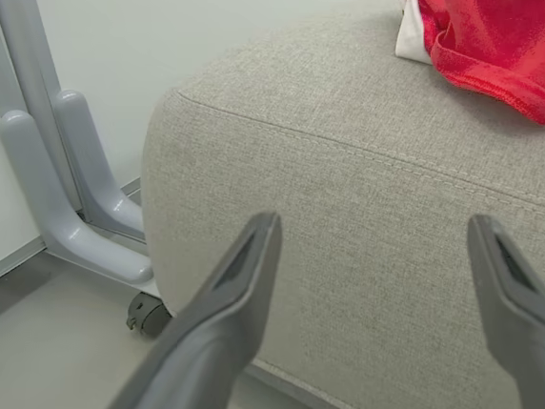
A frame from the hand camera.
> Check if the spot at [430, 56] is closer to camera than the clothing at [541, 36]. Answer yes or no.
no
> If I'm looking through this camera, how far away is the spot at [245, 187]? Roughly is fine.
33 cm from the camera.
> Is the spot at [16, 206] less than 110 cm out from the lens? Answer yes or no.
yes
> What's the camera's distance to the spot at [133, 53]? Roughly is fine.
67 cm.
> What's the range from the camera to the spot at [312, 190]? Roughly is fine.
Its depth is about 30 cm.
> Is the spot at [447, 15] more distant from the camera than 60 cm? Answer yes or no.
no
